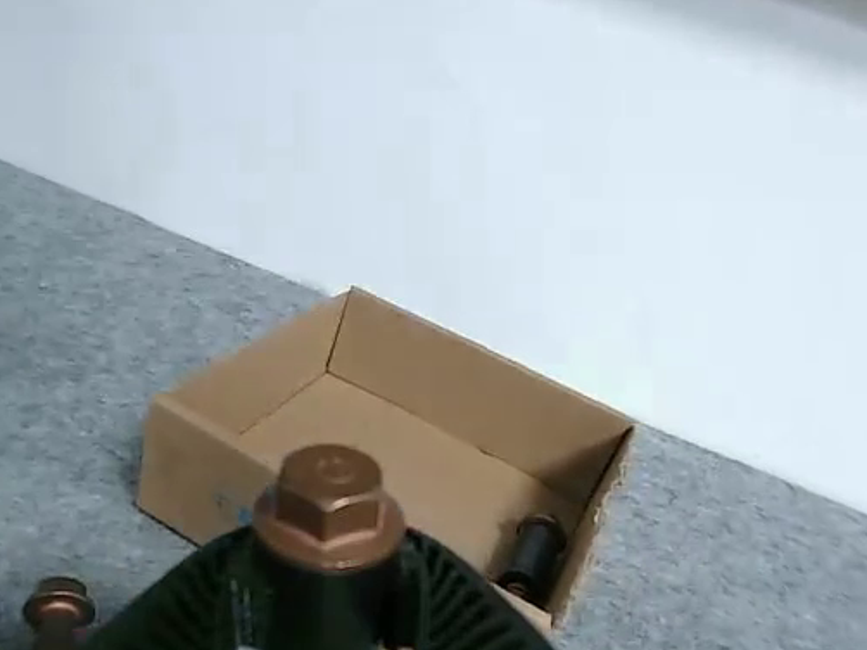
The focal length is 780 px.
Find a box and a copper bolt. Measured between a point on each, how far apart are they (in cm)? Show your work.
Box: at (484, 445), depth ≈ 38.1 cm
Copper bolt: at (327, 516), depth ≈ 10.4 cm
Gap across the image ≈ 6.2 cm
Depth gap = 38.1 - 10.4 = 27.7 cm
Distance = sqrt(gap across the image^2 + depth gap^2) = sqrt(6.2^2 + 27.7^2) = 28.4 cm
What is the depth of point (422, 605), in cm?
10.5
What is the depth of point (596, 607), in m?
0.314
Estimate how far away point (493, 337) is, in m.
0.469
